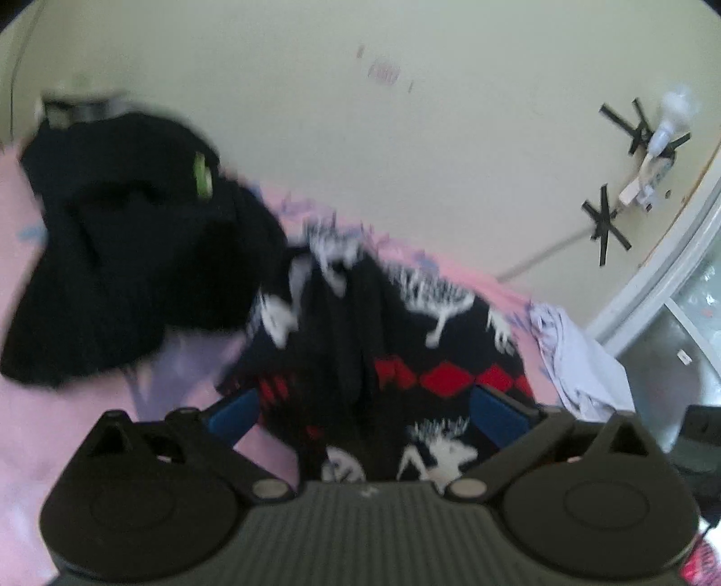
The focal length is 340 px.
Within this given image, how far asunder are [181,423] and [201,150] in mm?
261

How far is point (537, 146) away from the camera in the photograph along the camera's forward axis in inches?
15.84

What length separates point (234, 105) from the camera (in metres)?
0.311

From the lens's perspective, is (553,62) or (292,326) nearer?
(292,326)

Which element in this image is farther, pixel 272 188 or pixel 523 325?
pixel 523 325

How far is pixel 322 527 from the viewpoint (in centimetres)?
4.9

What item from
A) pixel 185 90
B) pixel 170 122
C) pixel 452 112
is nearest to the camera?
pixel 170 122

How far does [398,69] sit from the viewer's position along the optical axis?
317 mm

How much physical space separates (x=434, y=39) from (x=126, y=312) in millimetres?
407

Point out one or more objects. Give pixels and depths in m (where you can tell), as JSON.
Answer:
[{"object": "dark patterned garment", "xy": [388, 356]}, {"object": "black garment", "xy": [126, 253], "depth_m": 0.146}, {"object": "cream wall", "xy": [361, 135], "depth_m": 0.368}, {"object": "pale lilac cloth", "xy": [577, 361], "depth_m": 0.438}, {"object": "pink sheet", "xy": [68, 428]}]

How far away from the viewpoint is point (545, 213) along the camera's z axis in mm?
485

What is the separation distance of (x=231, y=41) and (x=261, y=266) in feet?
0.926

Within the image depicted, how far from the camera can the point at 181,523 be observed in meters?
0.045

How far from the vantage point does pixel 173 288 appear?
5.98 inches

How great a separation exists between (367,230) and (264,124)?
19.6 centimetres

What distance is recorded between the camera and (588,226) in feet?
1.692

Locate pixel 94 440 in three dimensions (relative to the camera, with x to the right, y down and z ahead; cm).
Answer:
(-7.4, 3.5, 6.2)

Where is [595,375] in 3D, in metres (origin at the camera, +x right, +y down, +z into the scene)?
(0.359, 0.104, 0.436)
